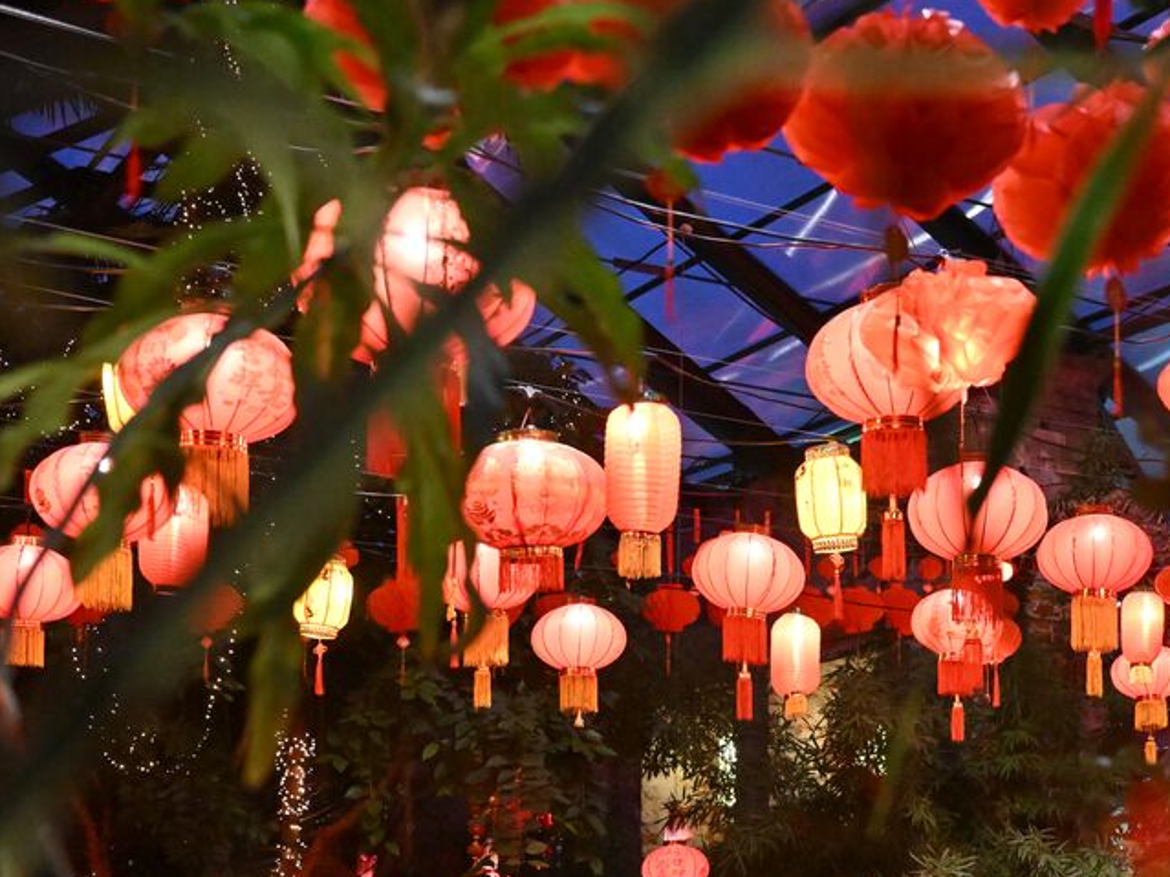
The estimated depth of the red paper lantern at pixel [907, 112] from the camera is 466 centimetres.
